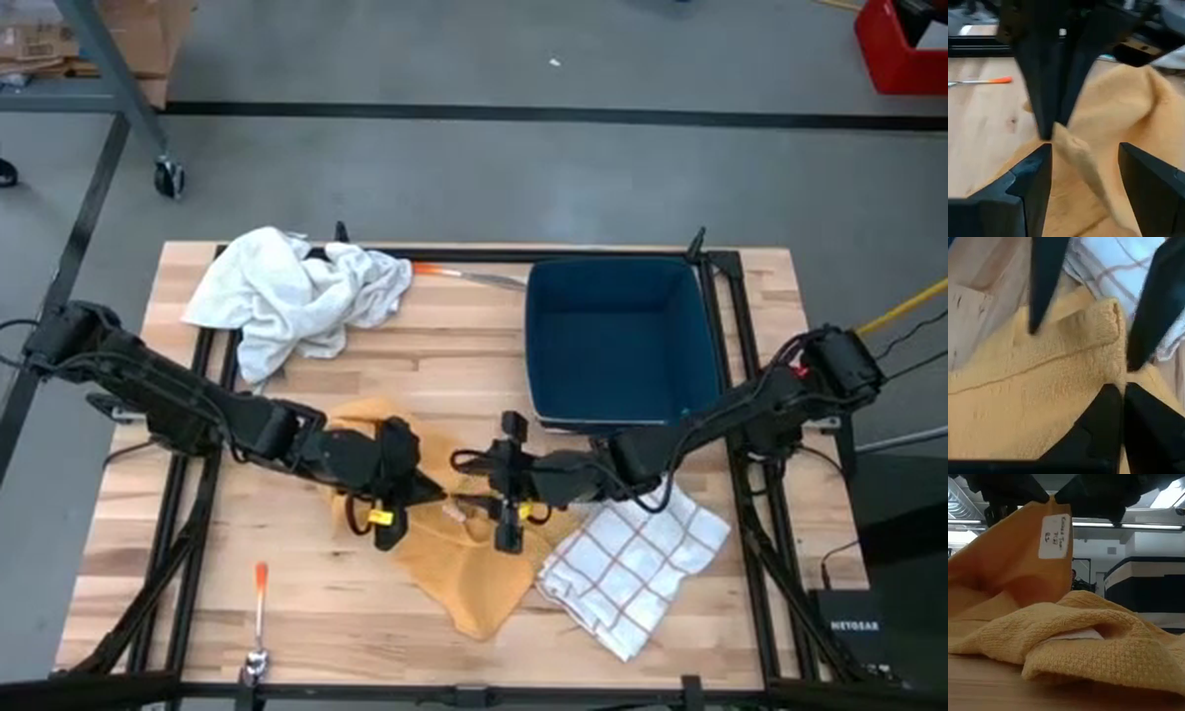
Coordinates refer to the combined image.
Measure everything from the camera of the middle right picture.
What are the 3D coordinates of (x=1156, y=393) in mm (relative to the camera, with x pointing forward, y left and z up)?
(312, -91, -39)

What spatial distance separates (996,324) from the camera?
303 millimetres

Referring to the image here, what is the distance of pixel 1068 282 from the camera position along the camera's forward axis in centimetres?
36.3

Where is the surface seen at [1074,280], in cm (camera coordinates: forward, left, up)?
(36.6, -0.9, 8.9)

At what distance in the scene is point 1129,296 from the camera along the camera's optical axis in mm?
329

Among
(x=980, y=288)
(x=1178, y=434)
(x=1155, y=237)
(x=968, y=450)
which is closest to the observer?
(x=1178, y=434)

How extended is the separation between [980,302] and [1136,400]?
0.840 feet

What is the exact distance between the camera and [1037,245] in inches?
4.28

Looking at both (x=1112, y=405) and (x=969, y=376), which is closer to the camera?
(x=1112, y=405)

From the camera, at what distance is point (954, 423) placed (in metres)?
0.22

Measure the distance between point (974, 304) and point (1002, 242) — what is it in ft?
0.34

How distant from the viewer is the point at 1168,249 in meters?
0.13

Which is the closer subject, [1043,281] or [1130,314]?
[1043,281]

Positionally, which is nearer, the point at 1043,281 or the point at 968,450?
the point at 1043,281

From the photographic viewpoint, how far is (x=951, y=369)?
0.27 meters

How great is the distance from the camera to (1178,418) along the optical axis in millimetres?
74

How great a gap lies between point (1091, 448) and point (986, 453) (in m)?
0.17

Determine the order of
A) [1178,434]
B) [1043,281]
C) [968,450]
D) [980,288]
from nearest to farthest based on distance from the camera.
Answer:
[1178,434] → [1043,281] → [968,450] → [980,288]

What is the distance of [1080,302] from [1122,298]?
1.82 inches

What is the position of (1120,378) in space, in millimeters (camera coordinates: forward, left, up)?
(129, -22, -10)

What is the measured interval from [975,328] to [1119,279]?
0.16 meters

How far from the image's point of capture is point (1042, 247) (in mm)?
107

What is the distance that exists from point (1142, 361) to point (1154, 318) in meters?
0.02
